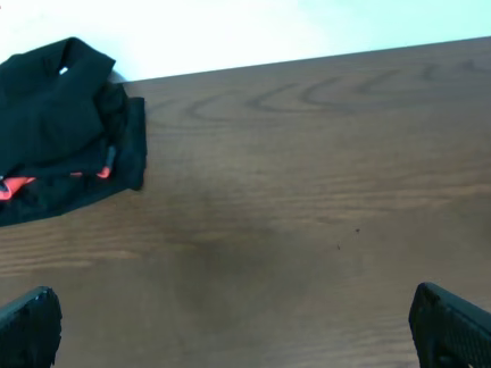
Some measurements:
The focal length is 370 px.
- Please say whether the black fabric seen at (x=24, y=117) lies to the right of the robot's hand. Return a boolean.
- false
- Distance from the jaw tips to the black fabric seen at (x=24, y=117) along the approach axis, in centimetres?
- 35.3 centimetres
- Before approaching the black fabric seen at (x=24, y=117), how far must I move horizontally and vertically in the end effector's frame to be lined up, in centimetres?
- 24.4 centimetres to the left; 6.2 centimetres down
